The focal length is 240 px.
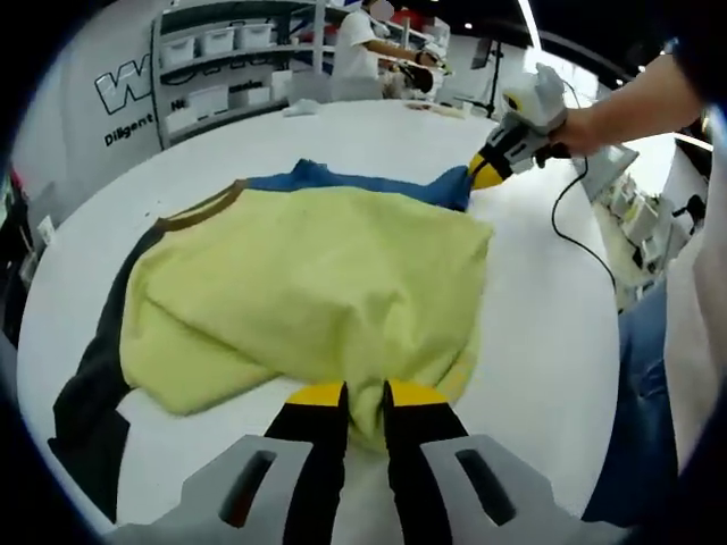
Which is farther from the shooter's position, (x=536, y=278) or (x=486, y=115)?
(x=486, y=115)

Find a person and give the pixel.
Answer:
(364, 51)

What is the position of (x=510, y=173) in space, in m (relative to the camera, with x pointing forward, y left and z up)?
(0.247, -0.179, 0.124)

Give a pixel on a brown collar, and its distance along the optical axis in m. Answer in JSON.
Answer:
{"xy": [199, 207], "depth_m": 0.252}

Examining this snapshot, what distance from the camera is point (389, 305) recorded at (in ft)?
0.486

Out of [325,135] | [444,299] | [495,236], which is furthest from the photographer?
[325,135]

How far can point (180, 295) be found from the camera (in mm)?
154

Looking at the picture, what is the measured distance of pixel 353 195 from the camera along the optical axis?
0.251 m

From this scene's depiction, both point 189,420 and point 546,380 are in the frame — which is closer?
point 189,420

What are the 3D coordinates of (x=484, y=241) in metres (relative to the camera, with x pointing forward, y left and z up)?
(0.182, -0.096, 0.025)

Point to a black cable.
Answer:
(568, 239)

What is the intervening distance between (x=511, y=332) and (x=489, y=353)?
0.102 feet

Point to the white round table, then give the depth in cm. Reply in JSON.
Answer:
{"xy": [534, 341], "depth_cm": 15.0}

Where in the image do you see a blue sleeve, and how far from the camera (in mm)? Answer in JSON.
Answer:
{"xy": [364, 182], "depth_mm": 299}

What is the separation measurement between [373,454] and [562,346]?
0.558ft

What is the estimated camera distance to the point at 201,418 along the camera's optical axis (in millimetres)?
99

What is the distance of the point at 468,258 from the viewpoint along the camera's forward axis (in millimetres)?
172

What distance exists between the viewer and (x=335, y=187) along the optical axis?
27.7 centimetres

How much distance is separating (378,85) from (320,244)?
1556mm

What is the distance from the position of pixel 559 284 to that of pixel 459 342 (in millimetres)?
158

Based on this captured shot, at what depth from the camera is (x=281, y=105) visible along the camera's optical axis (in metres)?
1.773

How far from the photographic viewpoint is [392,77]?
1.374m

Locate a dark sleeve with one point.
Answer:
(85, 386)
